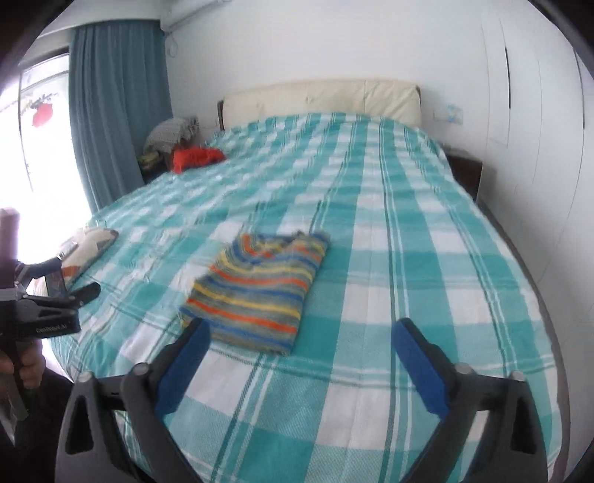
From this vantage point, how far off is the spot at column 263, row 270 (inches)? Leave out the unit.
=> 15.4
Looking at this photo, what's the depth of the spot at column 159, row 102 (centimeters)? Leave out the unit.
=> 173.6
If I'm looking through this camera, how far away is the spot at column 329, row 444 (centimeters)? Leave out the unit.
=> 17.7
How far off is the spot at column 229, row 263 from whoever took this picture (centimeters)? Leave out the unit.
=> 41.9
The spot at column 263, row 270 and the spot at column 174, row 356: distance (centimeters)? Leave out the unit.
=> 32.0
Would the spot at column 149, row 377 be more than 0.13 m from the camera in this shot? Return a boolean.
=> false
